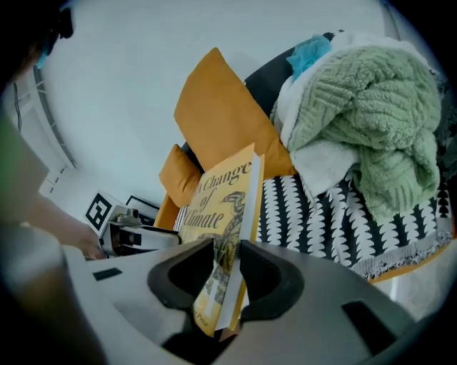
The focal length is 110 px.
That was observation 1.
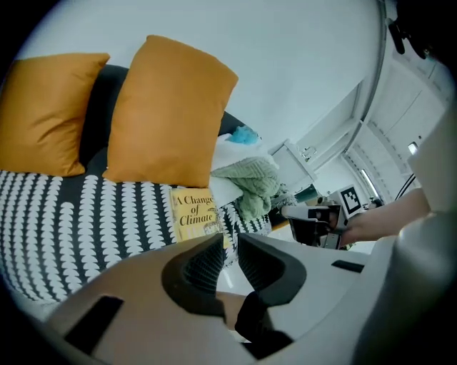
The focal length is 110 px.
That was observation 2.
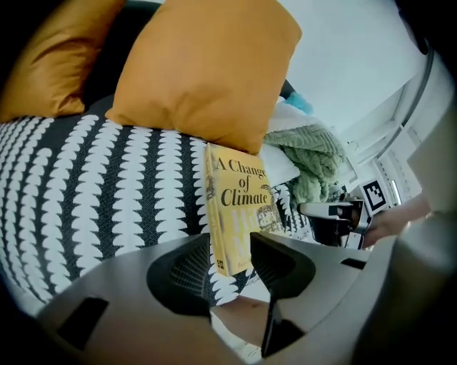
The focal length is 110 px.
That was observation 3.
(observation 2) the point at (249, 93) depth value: 0.485m
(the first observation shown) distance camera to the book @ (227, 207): 0.126m
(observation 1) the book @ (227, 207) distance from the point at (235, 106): 0.294m
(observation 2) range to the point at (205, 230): 0.336m
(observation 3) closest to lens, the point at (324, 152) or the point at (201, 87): the point at (201, 87)
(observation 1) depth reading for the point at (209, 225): 0.131m
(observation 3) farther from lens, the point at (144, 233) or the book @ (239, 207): the book @ (239, 207)
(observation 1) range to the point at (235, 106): 0.272m
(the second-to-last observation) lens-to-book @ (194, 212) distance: 0.347m
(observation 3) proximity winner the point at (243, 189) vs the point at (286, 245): the point at (286, 245)
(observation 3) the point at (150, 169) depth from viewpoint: 0.161m
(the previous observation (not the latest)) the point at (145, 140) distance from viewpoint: 0.237m
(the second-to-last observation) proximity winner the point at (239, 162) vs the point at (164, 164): the point at (164, 164)
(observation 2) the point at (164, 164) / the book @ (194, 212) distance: 0.183m
